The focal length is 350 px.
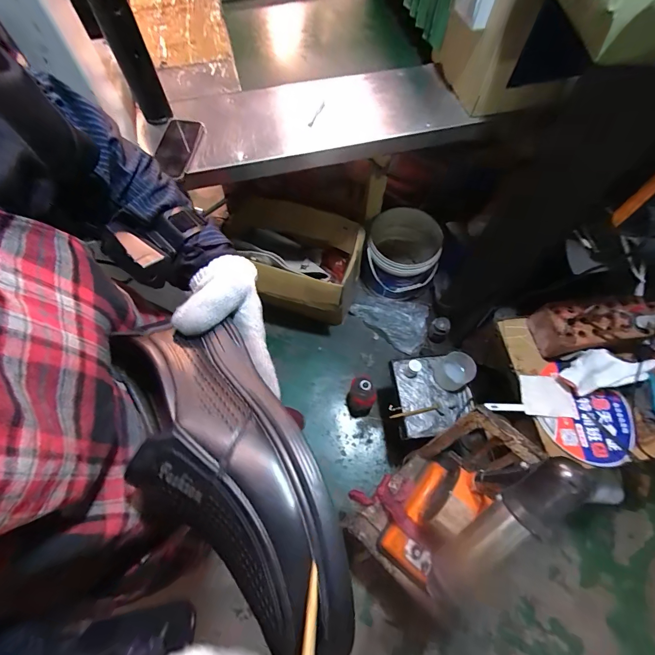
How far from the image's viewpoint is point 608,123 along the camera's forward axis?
844 millimetres

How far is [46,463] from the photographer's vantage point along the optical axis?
0.580 ft

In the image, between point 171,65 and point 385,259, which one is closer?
point 171,65

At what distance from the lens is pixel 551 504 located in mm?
423

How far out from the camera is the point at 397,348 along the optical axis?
1.384 metres

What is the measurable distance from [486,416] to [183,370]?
65.9cm

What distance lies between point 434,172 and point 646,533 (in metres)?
1.460

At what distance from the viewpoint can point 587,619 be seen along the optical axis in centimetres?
107.2

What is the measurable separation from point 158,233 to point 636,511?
1676 millimetres

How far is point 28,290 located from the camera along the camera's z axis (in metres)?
0.197

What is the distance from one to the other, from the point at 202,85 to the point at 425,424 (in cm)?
107.0

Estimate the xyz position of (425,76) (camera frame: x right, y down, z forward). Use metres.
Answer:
(0.248, -0.634, 0.894)

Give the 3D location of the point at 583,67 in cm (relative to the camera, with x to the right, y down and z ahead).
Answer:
(50.7, -51.4, 69.9)

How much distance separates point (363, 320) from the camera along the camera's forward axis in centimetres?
142.6

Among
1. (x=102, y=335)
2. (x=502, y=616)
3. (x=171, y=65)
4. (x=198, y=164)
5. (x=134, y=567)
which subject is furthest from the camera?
(x=502, y=616)

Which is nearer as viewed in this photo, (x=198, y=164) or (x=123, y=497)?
(x=123, y=497)

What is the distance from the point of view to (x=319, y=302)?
1149 mm

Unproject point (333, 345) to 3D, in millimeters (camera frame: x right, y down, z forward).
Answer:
(22, 71, 1378)

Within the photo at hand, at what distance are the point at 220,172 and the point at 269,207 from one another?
0.531 m

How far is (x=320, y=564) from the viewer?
19.3cm

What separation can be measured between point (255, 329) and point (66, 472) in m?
0.166

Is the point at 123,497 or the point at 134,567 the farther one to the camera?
the point at 134,567

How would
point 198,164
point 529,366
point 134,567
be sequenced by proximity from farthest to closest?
1. point 529,366
2. point 198,164
3. point 134,567
